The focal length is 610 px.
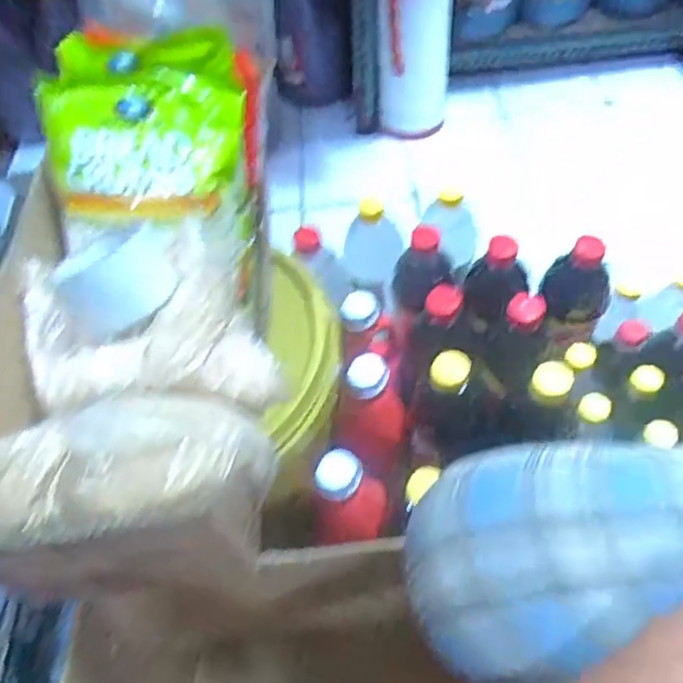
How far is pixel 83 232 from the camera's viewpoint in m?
0.492

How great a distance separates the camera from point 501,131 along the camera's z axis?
1187mm

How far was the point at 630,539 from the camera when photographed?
0.815 ft

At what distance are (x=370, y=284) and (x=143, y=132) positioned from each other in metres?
0.347

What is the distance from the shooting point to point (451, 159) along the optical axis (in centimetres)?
116.7

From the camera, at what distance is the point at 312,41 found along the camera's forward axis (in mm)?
1162

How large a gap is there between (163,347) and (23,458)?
0.106 m

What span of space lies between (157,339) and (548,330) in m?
0.440

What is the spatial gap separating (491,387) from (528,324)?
3.43 inches

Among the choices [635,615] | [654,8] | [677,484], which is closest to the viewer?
[635,615]

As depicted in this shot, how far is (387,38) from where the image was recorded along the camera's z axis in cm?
109.1

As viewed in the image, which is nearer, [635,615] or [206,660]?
[635,615]

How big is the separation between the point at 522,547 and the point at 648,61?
50.65 inches

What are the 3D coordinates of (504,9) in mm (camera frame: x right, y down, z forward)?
(305, -622, 1137)

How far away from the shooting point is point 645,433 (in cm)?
60.4

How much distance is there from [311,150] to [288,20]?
23.1 cm

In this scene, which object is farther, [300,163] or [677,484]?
[300,163]

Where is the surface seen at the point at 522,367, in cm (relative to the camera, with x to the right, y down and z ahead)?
(20.0, 2.8, 66.8)

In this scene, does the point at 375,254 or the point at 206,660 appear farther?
the point at 375,254

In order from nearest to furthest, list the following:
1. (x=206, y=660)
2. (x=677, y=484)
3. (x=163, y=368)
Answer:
(x=677, y=484) < (x=163, y=368) < (x=206, y=660)

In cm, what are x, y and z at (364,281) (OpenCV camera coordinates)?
(2.8, -7.4, 73.9)

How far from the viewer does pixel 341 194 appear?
1.180 meters

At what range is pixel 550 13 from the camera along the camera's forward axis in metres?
1.159
